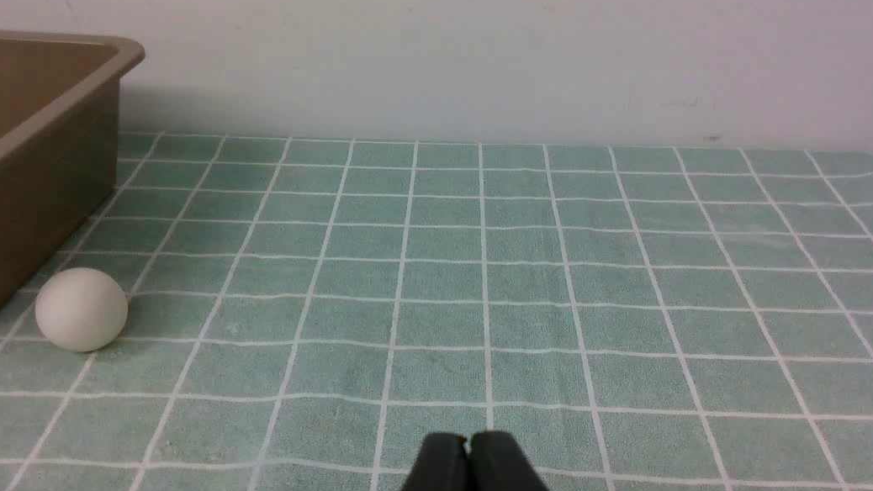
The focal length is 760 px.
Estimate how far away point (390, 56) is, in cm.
56.1
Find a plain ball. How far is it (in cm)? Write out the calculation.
Location: (81, 304)
Opposite edges: (81, 267), (81, 351)
Size in the image = 351 - 267 = 84 px
True size: about 4.0 cm
Distance = focal length * true size / size in the image = 760 * 4.0 / 84 = 36.2 cm
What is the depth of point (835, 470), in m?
0.32
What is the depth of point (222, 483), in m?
0.31
